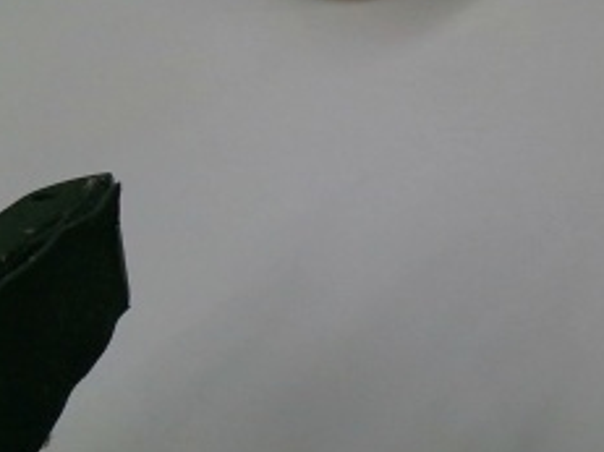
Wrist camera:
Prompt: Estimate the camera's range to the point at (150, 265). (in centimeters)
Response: 20.8 cm

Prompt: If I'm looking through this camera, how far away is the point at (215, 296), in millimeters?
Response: 196 mm

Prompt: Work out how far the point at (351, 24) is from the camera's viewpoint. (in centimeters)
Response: 29.8 cm

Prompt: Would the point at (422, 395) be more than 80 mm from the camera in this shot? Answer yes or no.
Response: yes

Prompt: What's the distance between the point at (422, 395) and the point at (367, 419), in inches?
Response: 0.7 in

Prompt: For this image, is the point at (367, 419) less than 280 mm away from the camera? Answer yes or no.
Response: yes

